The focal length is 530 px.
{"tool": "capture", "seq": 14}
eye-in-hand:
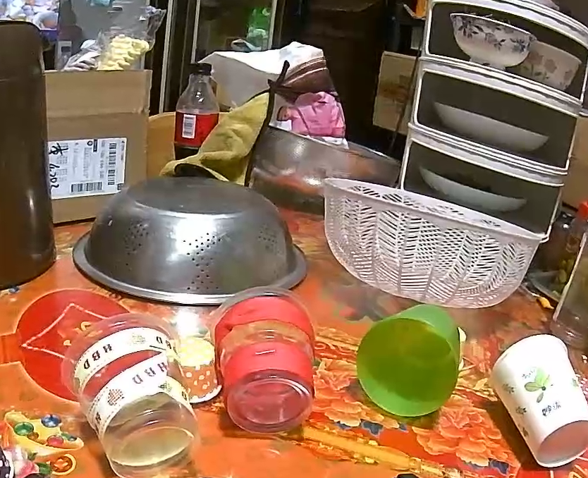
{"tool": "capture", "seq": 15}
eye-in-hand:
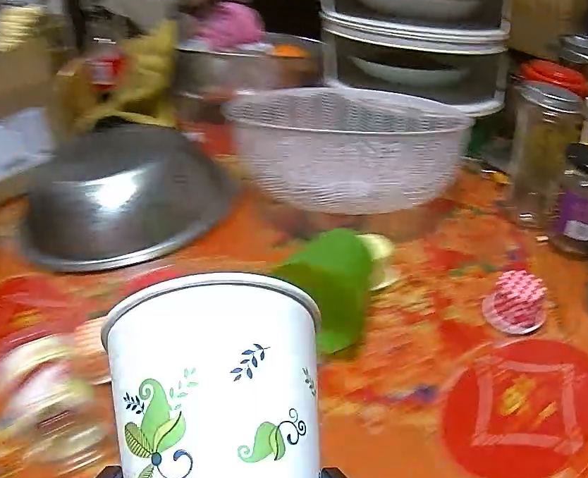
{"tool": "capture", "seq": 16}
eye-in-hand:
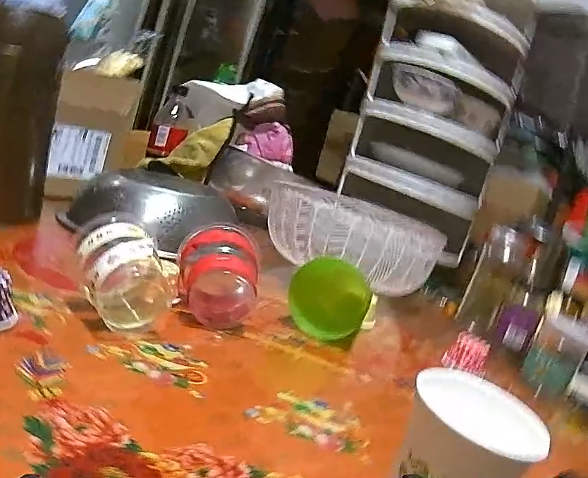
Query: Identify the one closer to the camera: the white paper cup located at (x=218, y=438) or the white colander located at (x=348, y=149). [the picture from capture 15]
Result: white paper cup
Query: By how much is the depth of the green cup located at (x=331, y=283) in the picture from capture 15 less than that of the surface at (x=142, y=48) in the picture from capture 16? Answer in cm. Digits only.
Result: 43.8
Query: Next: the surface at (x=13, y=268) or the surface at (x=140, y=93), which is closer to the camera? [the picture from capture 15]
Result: surface at (x=13, y=268)
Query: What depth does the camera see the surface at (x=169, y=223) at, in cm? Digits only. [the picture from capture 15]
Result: 49.0
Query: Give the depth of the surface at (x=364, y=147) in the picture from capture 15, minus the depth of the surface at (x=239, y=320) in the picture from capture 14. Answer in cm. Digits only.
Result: 9.3
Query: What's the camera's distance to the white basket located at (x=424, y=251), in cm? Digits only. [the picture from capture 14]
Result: 44.0
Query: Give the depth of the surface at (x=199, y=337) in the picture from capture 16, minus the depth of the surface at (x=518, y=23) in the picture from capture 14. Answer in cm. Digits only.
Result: -16.3
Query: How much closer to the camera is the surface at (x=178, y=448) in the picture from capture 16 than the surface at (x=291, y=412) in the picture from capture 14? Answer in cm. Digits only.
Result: 5.3
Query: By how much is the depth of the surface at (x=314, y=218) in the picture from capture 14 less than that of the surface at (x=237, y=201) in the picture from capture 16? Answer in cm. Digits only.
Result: 12.2
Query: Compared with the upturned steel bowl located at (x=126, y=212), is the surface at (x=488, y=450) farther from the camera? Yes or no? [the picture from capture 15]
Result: No.
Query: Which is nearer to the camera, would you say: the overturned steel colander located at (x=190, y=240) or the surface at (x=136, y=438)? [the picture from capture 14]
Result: surface at (x=136, y=438)
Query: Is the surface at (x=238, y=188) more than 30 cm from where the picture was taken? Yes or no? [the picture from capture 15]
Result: Yes.
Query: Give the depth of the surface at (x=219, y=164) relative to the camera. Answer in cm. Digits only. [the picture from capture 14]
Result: 66.1
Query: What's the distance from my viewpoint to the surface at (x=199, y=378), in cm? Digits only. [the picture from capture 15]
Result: 11.9
